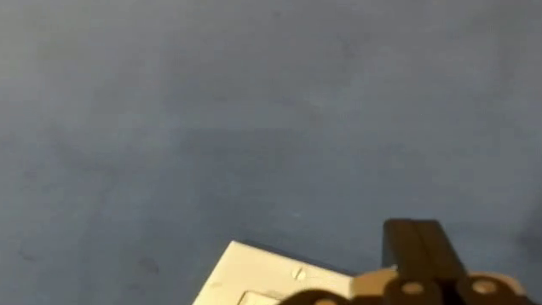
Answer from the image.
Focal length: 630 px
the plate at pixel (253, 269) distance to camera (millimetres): 269
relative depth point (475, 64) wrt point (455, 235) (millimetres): 103
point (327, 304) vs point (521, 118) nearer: point (327, 304)
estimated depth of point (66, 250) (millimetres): 288
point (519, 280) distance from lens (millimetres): 254
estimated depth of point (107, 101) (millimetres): 372
